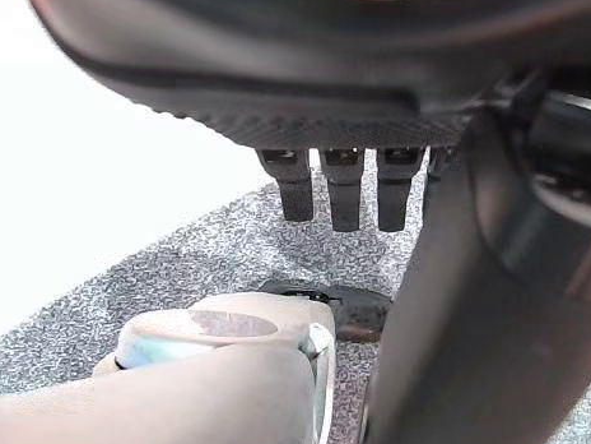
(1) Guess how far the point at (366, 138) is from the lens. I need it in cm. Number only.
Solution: 8.0
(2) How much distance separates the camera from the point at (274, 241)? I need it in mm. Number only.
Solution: 501
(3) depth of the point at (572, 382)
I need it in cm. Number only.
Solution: 5.7
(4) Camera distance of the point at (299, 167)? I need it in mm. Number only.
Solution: 139
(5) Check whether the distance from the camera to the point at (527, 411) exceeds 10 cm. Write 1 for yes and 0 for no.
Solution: 0
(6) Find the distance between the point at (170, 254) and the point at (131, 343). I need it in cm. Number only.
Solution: 31.3
